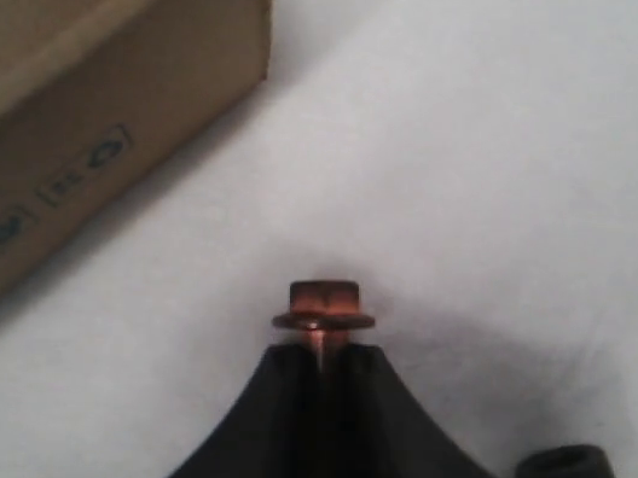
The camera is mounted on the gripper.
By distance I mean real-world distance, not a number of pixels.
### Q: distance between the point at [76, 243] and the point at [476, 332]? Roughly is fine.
8 centimeters

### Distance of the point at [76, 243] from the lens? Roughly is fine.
12 centimeters

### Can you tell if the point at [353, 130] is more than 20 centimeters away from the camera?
Nope

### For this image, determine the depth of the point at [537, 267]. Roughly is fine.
13 centimeters

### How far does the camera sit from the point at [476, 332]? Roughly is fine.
12 centimeters

